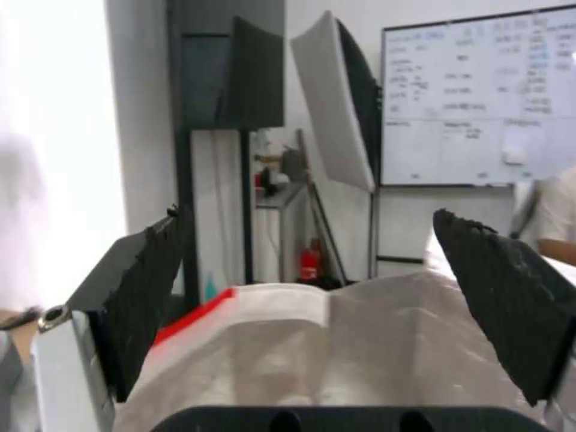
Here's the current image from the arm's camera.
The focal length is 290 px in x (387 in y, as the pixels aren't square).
What distance is pixel <344, 93> from the camera at? Reply in plain English.
Answer:
Its depth is about 1.42 m.
Check: pixel <485, 107> nearer than 5.3 m to camera?
Answer:
yes
Depth check: is pixel <477, 80> in front of pixel <21, 169> from the camera's point of view?
Answer:
no
How far away from the viewer does pixel <159, 105> sit? Reply in plain English.
Answer:
The depth is 0.85 m.
Depth of pixel <489, 158> from the viewer? Reply in plain English.
Answer:
Depth: 2.29 m.
